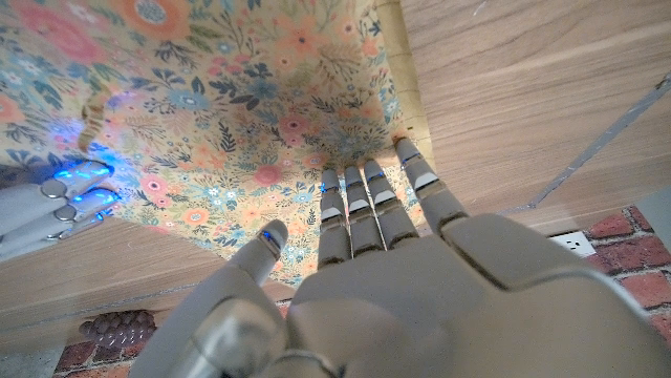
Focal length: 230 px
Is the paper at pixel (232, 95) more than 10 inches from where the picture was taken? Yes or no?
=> no
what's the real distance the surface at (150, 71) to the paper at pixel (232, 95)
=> roughly 1.4 inches
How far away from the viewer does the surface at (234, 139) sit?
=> roughly 5.4 inches
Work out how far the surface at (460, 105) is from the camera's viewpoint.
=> roughly 6.3 inches
